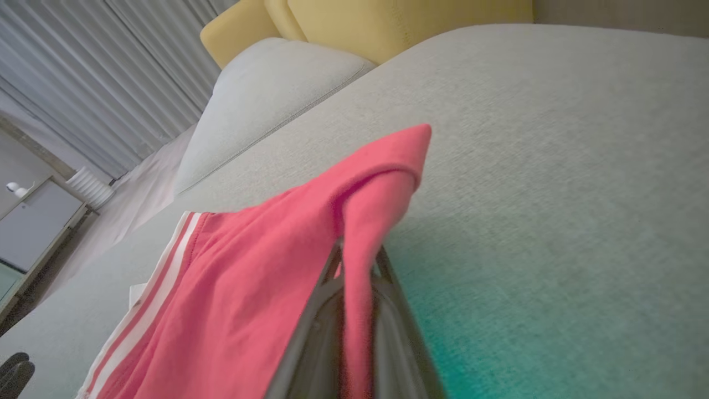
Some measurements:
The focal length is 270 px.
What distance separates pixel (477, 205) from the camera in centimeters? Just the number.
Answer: 15.8
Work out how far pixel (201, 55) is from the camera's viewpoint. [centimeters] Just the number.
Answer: 295.2
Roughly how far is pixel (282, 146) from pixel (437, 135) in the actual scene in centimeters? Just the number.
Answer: 19.6
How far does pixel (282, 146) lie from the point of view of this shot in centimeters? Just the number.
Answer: 33.1
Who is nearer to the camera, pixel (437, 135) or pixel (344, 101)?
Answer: pixel (437, 135)
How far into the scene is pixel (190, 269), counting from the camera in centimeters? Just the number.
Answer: 17.4
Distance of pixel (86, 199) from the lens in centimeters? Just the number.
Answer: 250.5
